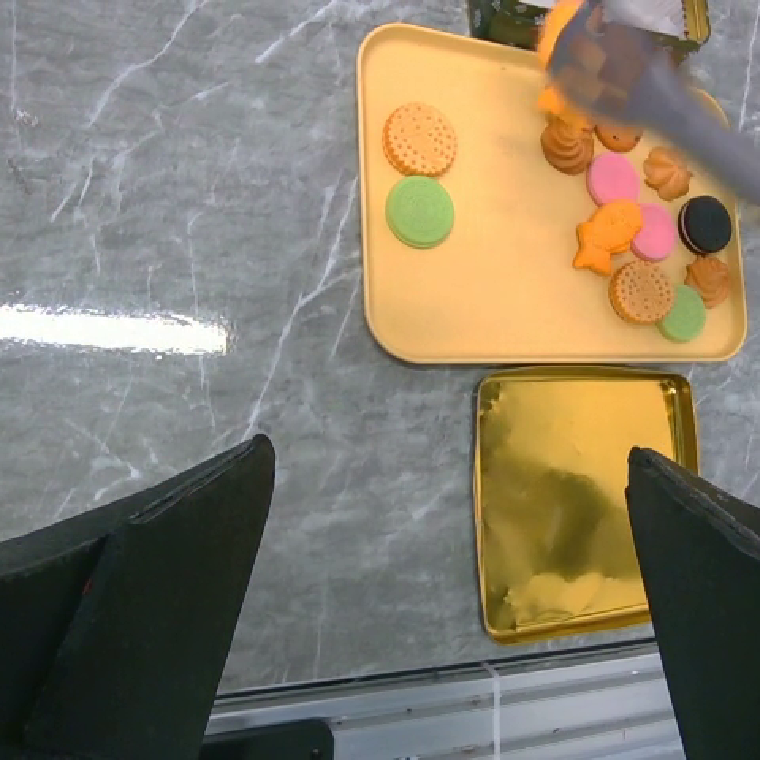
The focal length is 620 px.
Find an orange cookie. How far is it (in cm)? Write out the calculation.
Pixel: (420, 138)
Endpoints: (382, 140), (456, 140)
Size in the image = 456 - 382 = 74 px
Real size ≈ 4.9 cm
Depth = focal length · real size / size in the image = 620 · 4.9 / 74 = 41.1 cm
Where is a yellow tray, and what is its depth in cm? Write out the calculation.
Pixel: (558, 431)
Endpoints: (585, 368), (585, 630)
Size in the image = 630 - 368 = 262 px
Real size ≈ 17.9 cm
Depth = focal length · real size / size in the image = 620 · 17.9 / 262 = 42.4 cm
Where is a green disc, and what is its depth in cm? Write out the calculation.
Pixel: (420, 209)
Endpoints: (420, 176), (420, 247)
Size in the image = 247 - 176 = 71 px
Real size ≈ 4.6 cm
Depth = focal length · real size / size in the image = 620 · 4.6 / 71 = 40.2 cm
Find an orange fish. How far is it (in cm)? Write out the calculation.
Pixel: (613, 225)
Endpoints: (580, 268), (630, 200)
Size in the image = √((630 - 580)² + (268 - 200)²) = 84 px
Real size ≈ 6.1 cm
Depth = focal length · real size / size in the image = 620 · 6.1 / 84 = 45.0 cm
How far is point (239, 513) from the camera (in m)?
0.129
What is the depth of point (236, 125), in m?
0.363
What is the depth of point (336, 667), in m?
0.359
